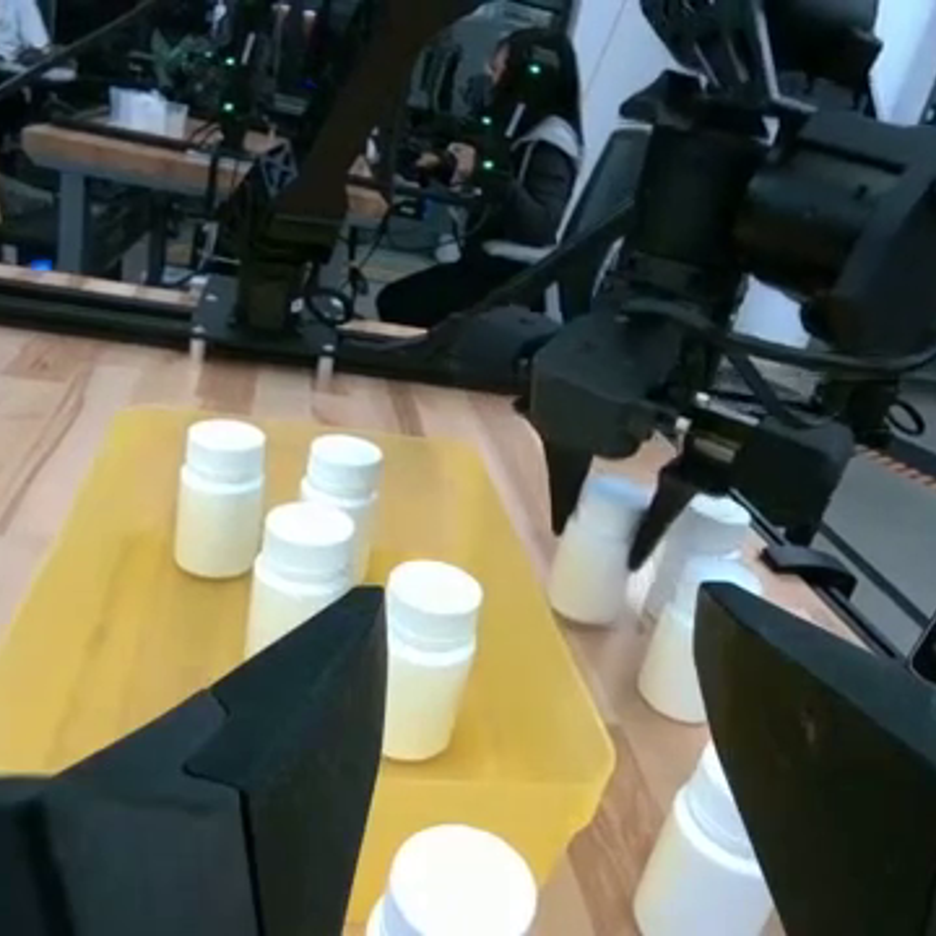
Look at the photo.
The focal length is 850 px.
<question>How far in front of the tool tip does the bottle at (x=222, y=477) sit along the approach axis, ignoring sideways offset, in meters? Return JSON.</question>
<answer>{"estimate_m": 0.271}</answer>
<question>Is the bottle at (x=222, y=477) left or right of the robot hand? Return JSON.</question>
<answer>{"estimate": "left"}</answer>
